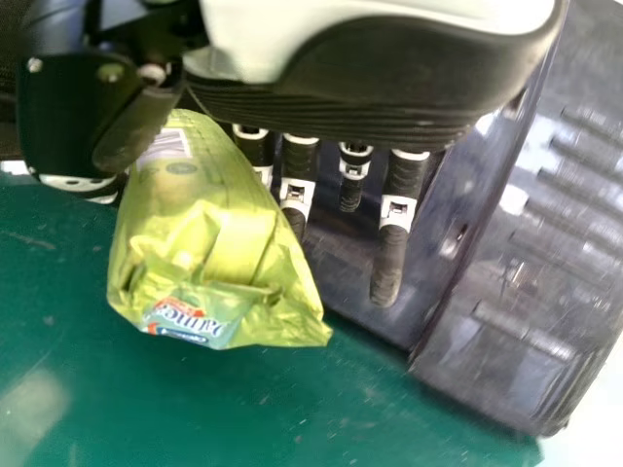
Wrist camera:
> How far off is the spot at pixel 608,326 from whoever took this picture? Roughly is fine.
Roughly 14 centimetres.
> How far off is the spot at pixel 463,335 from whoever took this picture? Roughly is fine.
Roughly 17 centimetres.
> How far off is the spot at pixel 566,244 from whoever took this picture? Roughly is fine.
Roughly 16 centimetres.
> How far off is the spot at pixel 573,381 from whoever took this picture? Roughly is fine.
Roughly 15 centimetres.
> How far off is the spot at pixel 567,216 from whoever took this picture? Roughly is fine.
Roughly 16 centimetres.
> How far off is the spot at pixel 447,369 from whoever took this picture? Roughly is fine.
Roughly 17 centimetres.
